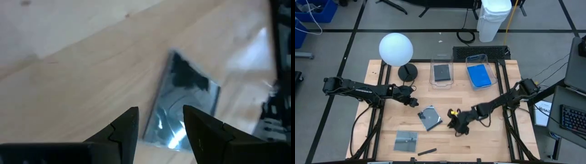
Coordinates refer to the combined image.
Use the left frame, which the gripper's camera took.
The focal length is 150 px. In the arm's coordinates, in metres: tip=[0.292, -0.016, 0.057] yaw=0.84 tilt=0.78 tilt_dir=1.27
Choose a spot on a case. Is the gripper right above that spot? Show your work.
Case: pixel (186, 91)
Going straight down, the gripper lands at: (120, 100)
Offset right in the picture ≈ 0.109 m
Offset up in the picture ≈ 0.001 m
Picture right, in the arm's axes = (cos(yaw), sin(yaw)) = (cos(0.84), sin(0.84)) = (0.667, 0.745)
Picture up, in the arm's axes = (-sin(yaw), cos(yaw)) = (-0.745, 0.667)
Move = offset right × picture right + offset up × picture up = 0.109 × (0.667, 0.745) + 0.001 × (-0.745, 0.667) = (0.072, 0.082) m
Target = tip + move = (0.292, -0.016) + (0.072, 0.082) = (0.364, 0.066) m
Distance to move = √(0.072² + 0.082²) = 0.109 m
Lined up (within 0.02 m)? 0.109 ≥ 0.02, so no
